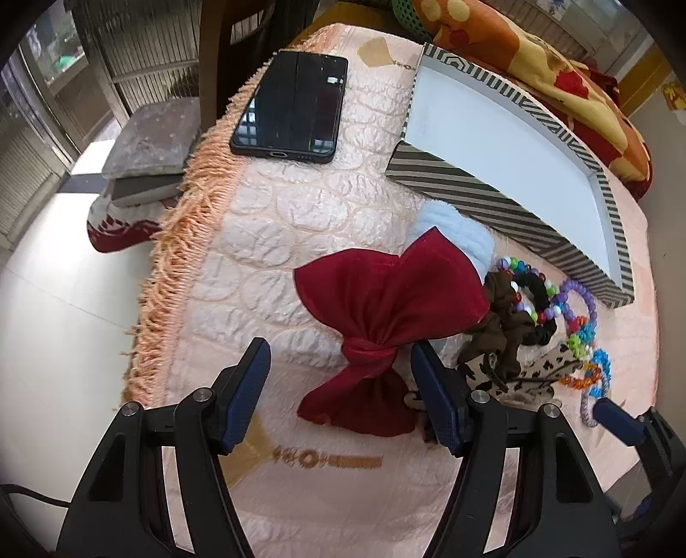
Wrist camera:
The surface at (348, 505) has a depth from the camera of 11.2cm.
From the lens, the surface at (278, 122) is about 16.5cm away.
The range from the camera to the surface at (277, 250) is 14.5cm.
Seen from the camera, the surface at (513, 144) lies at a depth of 21.9cm.
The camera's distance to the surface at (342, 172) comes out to 16.7cm.
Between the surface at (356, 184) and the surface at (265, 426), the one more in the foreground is the surface at (265, 426).
